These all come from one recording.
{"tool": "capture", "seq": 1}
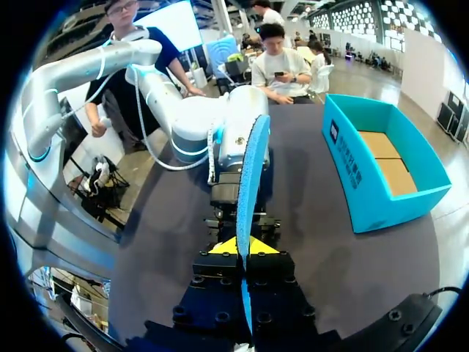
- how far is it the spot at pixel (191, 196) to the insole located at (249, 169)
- Just about 35.6 cm.
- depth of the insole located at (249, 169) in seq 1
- The insole located at (249, 169) in seq 1 sits about 8.5 cm away.
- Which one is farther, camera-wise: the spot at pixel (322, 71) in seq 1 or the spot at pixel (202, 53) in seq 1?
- The spot at pixel (202, 53) in seq 1 is further away.
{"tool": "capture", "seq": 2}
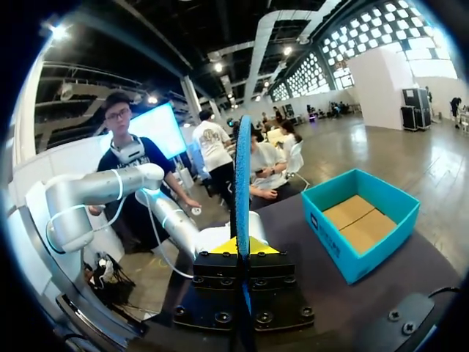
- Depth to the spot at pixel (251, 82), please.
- About 638.0 cm from the camera.
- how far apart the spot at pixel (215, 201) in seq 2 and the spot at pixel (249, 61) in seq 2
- My estimate is 611.7 cm.
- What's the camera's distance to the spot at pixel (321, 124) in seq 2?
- Roughly 587.7 cm from the viewpoint.
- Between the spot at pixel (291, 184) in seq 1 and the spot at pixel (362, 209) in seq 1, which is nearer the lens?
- The spot at pixel (362, 209) in seq 1 sits closer.
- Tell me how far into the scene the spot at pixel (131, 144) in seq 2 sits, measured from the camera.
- I'd estimate 76.1 cm.
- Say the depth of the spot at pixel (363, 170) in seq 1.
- The camera is 22.6 cm from the spot at pixel (363, 170) in seq 1.
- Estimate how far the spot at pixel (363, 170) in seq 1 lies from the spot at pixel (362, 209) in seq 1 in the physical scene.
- Just about 7.5 cm.
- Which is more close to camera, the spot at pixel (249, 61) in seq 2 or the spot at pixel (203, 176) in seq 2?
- The spot at pixel (203, 176) in seq 2 is nearer the lens.
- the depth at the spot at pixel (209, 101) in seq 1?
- Approximately 28.2 cm.
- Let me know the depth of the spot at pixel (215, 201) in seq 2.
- The spot at pixel (215, 201) in seq 2 sits about 320.6 cm away.
